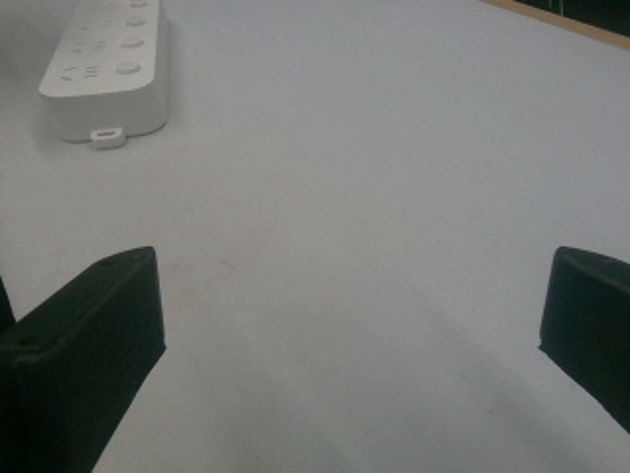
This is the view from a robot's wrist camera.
the spot at pixel 597,168 depth value - 0.262 metres
the strip located at 107,67 depth value - 0.268 metres
the spot at pixel 363,454 depth value - 0.142 metres
the spot at pixel 380,215 depth value - 0.224 metres
the spot at pixel 337,318 depth value - 0.179 metres
the spot at pixel 441,300 depth value - 0.188 metres
the spot at pixel 14,304 camera distance - 0.176 metres
